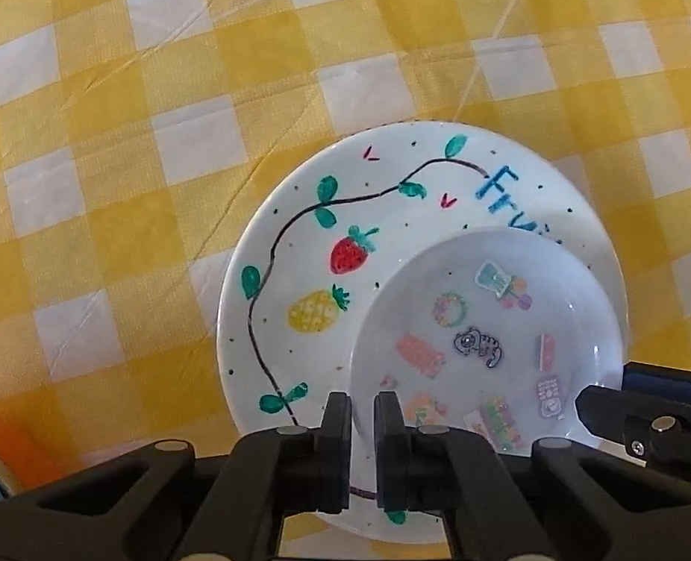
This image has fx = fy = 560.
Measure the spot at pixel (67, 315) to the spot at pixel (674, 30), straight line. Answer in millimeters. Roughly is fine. 305 millimeters
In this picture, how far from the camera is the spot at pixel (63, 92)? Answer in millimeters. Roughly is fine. 192 millimeters
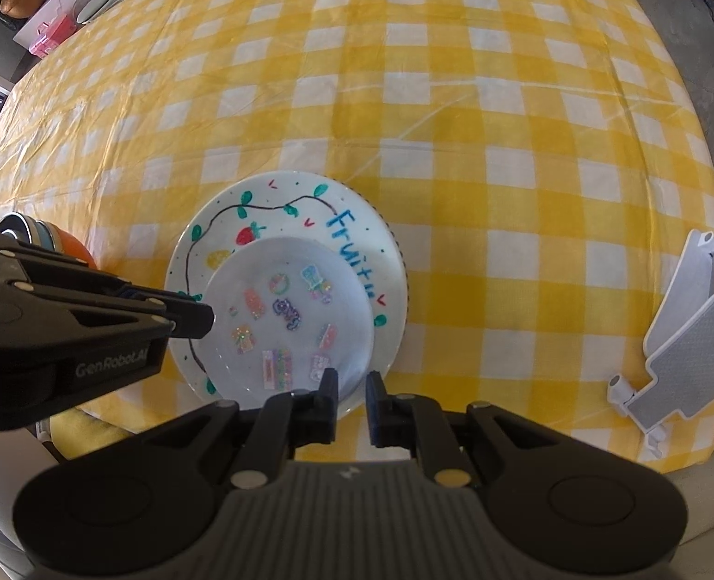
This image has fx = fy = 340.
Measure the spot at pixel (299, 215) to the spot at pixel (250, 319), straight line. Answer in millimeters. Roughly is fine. 66 millimeters
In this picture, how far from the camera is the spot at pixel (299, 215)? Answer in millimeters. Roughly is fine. 195 millimeters
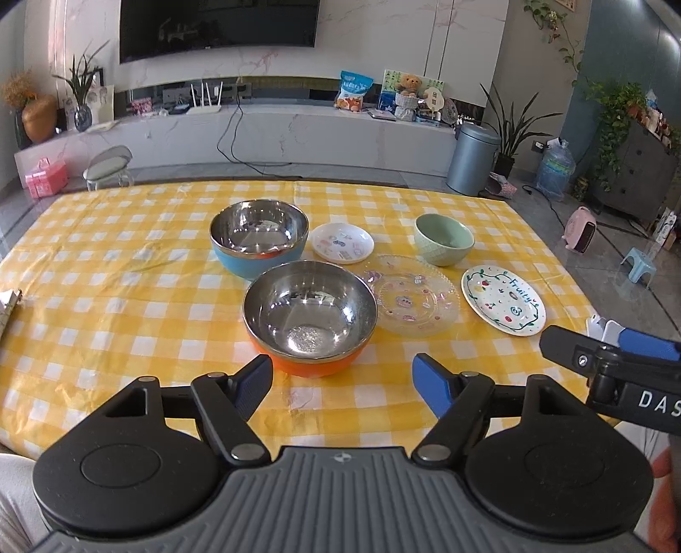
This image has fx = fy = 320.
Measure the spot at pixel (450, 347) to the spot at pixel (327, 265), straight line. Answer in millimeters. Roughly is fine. 182 millimeters
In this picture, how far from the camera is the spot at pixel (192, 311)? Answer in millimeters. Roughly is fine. 366 millimeters
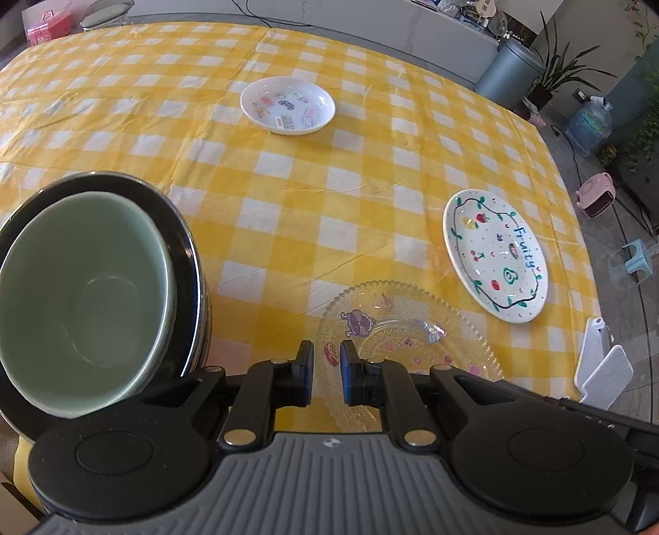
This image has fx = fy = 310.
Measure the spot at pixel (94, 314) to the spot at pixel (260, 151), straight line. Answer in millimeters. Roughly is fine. 200 millimeters
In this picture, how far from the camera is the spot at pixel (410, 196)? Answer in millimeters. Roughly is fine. 286 millimeters
